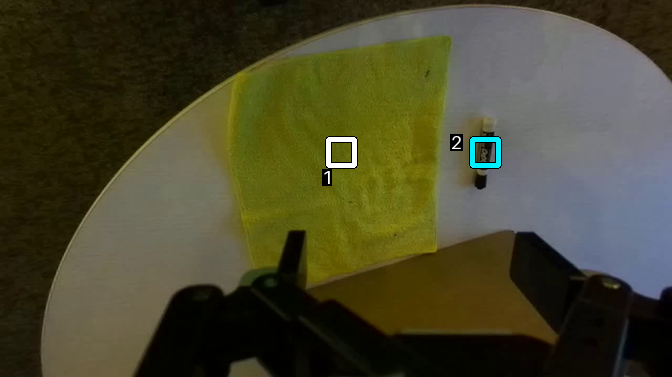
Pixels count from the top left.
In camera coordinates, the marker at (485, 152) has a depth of 23.8 inches.
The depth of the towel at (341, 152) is 21.5 inches.
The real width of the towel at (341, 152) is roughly 12.1 inches.
